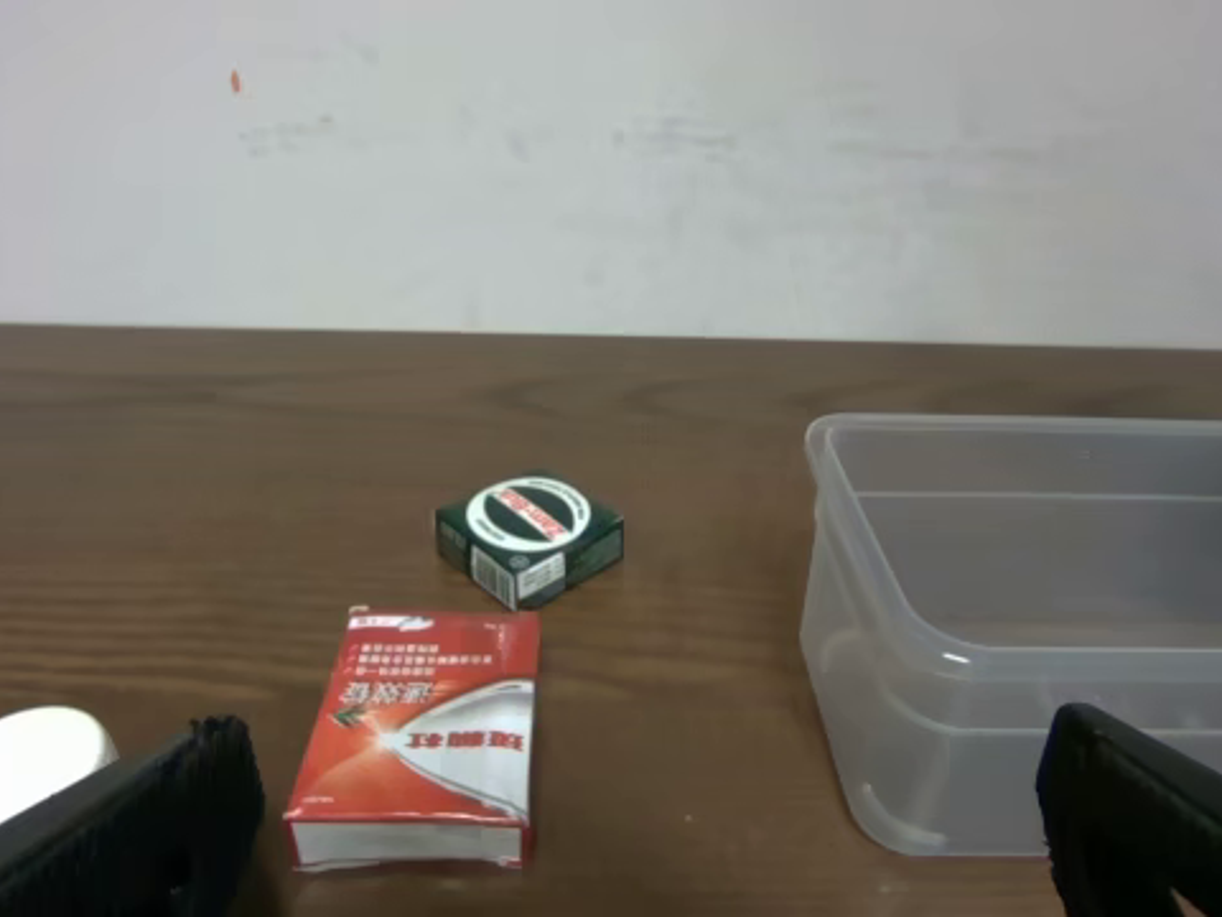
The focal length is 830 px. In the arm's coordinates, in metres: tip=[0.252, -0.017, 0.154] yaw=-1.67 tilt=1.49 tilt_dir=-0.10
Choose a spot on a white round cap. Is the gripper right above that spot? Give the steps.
White round cap: at (44, 747)
Where the gripper would land: below the image
Error right in the image ≈ -0.113 m
Error up in the image ≈ 0.046 m
Image right, in the arm's axes = (cos(yaw), sin(yaw)) = (cos(-1.67), sin(-1.67)) = (-0.099, -0.995)
Image up, in the arm's axes = (-sin(yaw), cos(yaw)) = (0.995, -0.099)
Move = error right × image right + error up × image up = -0.113 × (-0.099, -0.995) + 0.046 × (0.995, -0.099) = (0.057, 0.108) m
Goal = tip + move = (0.252, -0.017) + (0.057, 0.108) = (0.309, 0.091) m
Length of the move = √(0.057² + 0.108²) = 0.122 m
Lined up (within 0.02 m)? 0.122 ≥ 0.02, so no
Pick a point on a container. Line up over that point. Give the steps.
Container: at (1164, 571)
Where the gripper would land: below the image
Error right in the image ≈ 0.234 m
Error up in the image ≈ 0.210 m
Image right, in the arm's axes = (cos(yaw), sin(yaw)) = (cos(-1.67), sin(-1.67)) = (-0.099, -0.995)
Image up, in the arm's axes = (-sin(yaw), cos(yaw)) = (0.995, -0.099)
Move = error right × image right + error up × image up = 0.234 × (-0.099, -0.995) + 0.210 × (0.995, -0.099) = (0.186, -0.254) m
Goal = tip + move = (0.252, -0.017) + (0.186, -0.254) = (0.438, -0.271) m
Length of the move = √(0.186² + (-0.254)²) = 0.315 m
Already lined up (within 0.02 m)? 0.315 ≥ 0.02, so no
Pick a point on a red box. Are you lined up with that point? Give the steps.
Red box: at (416, 762)
Where the gripper would land: below the image
Error right in the image ≈ -0.057 m
Error up in the image ≈ 0.106 m
Image right, in the arm's axes = (cos(yaw), sin(yaw)) = (cos(-1.67), sin(-1.67)) = (-0.099, -0.995)
Image up, in the arm's axes = (-sin(yaw), cos(yaw)) = (0.995, -0.099)
Move = error right × image right + error up × image up = -0.057 × (-0.099, -0.995) + 0.106 × (0.995, -0.099) = (0.111, 0.046) m
Goal = tip + move = (0.252, -0.017) + (0.111, 0.046) = (0.363, 0.029) m
Length of the move = √(0.111² + 0.046²) = 0.120 m
Lined up (within 0.02 m)? 0.120 ≥ 0.02, so no
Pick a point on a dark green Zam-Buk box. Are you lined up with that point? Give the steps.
Dark green Zam-Buk box: at (530, 536)
Where the gripper would land: below the image
Error right in the image ≈ -0.035 m
Error up in the image ≈ 0.230 m
Image right, in the arm's axes = (cos(yaw), sin(yaw)) = (cos(-1.67), sin(-1.67)) = (-0.099, -0.995)
Image up, in the arm's axes = (-sin(yaw), cos(yaw)) = (0.995, -0.099)
Move = error right × image right + error up × image up = -0.035 × (-0.099, -0.995) + 0.230 × (0.995, -0.099) = (0.232, 0.012) m
Goal = tip + move = (0.252, -0.017) + (0.232, 0.012) = (0.484, -0.005) m
Length of the move = √(0.232² + 0.012²) = 0.232 m
Lined up (within 0.02 m)? 0.232 ≥ 0.02, so no
